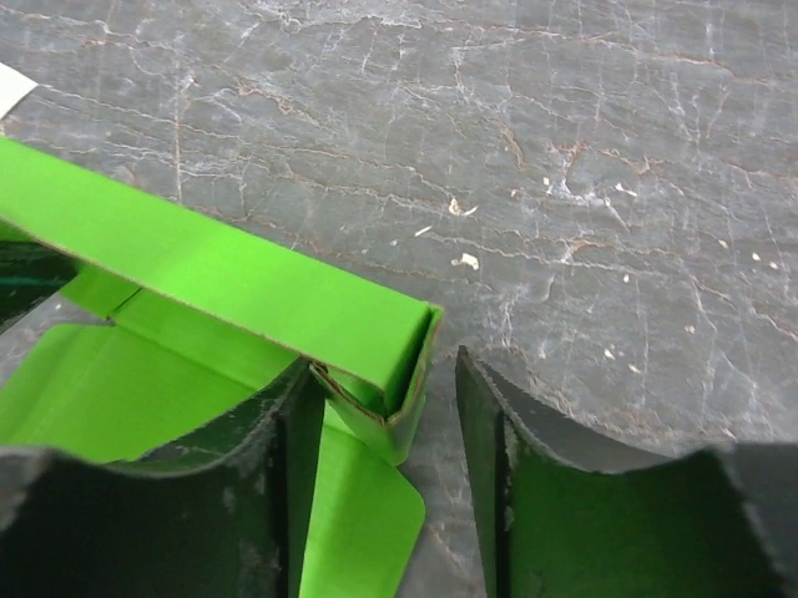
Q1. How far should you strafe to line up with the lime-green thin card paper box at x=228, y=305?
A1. For the lime-green thin card paper box at x=228, y=305: 3.4 cm left.

